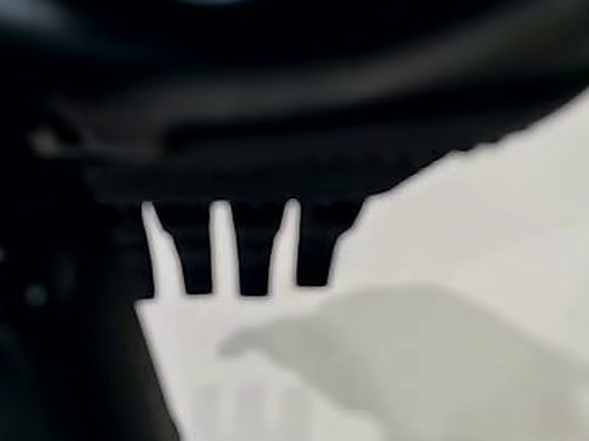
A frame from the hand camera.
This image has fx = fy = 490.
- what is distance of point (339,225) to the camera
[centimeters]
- The camera is 12.0 centimeters from point (339,225).
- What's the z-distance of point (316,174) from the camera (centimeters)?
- The camera is 6.9 centimeters from point (316,174).
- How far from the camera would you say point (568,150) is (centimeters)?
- Approximately 24.8 centimeters.
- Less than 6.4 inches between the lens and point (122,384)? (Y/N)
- Y
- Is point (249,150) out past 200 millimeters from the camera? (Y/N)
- N
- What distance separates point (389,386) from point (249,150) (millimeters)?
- Around 184 millimeters.
